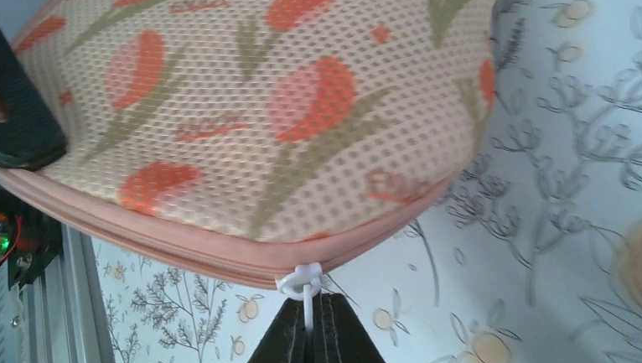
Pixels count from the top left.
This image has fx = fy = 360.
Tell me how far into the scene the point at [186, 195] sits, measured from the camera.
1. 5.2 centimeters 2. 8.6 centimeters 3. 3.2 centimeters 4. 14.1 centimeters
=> 2. 8.6 centimeters
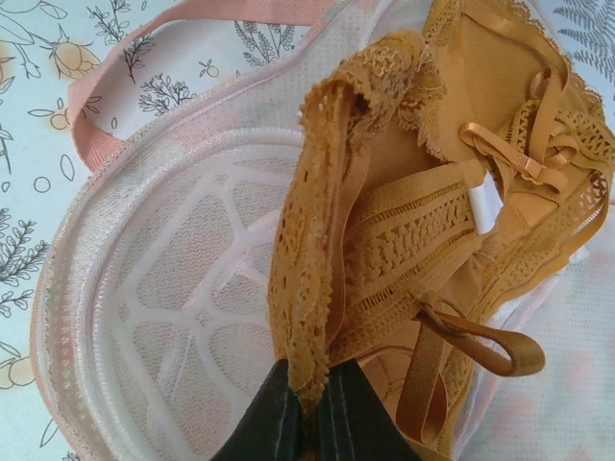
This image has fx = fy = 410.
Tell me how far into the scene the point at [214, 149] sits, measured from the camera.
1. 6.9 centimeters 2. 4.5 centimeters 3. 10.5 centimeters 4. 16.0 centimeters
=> 4. 16.0 centimeters
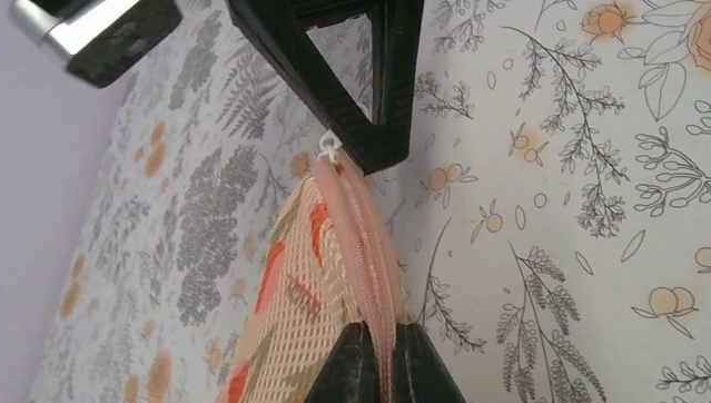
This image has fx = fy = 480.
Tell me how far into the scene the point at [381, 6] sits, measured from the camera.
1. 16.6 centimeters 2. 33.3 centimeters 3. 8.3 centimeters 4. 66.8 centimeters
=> 1. 16.6 centimeters
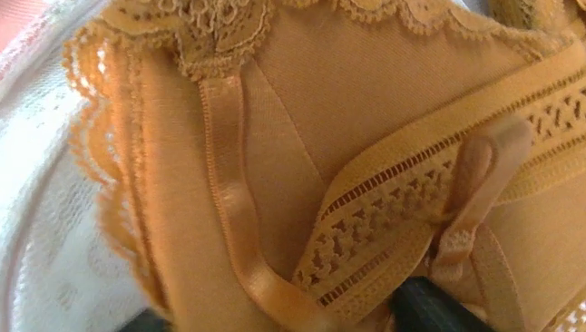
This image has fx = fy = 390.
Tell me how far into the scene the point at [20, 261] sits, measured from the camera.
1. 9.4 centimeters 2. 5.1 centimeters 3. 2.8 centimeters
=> 1. 9.4 centimeters
